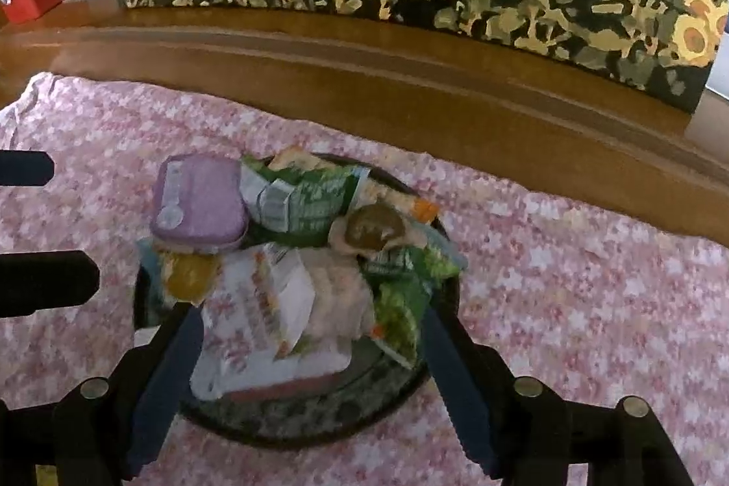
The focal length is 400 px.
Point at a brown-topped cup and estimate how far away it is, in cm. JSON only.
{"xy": [370, 226], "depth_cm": 17.6}
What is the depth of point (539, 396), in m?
0.07
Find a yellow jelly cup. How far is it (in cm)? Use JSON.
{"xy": [187, 275], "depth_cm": 18.9}
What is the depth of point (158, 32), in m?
0.29
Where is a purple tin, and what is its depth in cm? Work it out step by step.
Position in the image: (197, 201)
Endpoints: (153, 198), (245, 206)
Apparent size = √((245 - 153)² + (206 - 198)²) = 92 px
Real size ≈ 4.7 cm
Depth = focal length × real size / apparent size = 400 × 4.7 / 92 = 20.4 cm
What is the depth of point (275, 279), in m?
0.17
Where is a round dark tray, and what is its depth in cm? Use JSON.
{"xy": [313, 424], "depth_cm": 16.3}
